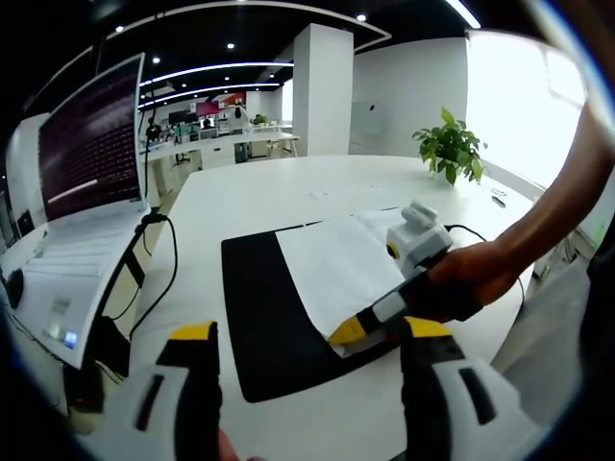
Prompt: closer to camera: the spot at pixel (x=282, y=236) or the spot at pixel (x=227, y=94)?
A) the spot at pixel (x=282, y=236)
B) the spot at pixel (x=227, y=94)
Response: A)

Prompt: What's the spatial distance between the spot at pixel (x=253, y=69) and the spot at pixel (x=227, y=94)?
A) 223.5 centimeters
B) 48.5 centimeters
C) 80.8 centimeters
D) 134.3 centimeters
Response: D)

Prompt: Measure how far the spot at pixel (x=430, y=194) and the spot at pixel (x=377, y=195) are from each other.
A) 104.6 centimeters
B) 51.2 centimeters
C) 213.4 centimeters
D) 25.1 centimeters
Response: D)

